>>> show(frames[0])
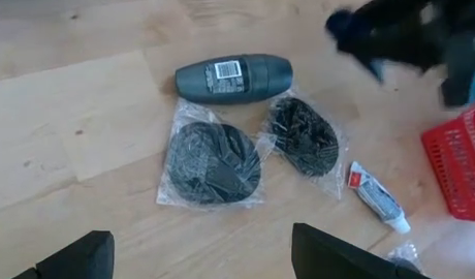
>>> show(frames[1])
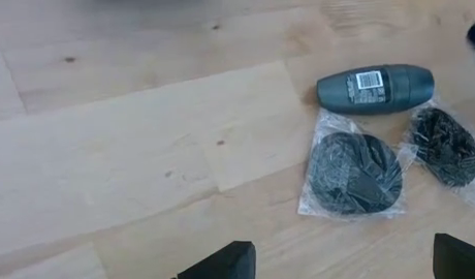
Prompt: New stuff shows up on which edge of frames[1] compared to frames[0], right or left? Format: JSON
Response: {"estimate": "left"}

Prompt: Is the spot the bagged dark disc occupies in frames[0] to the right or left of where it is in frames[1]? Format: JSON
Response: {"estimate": "left"}

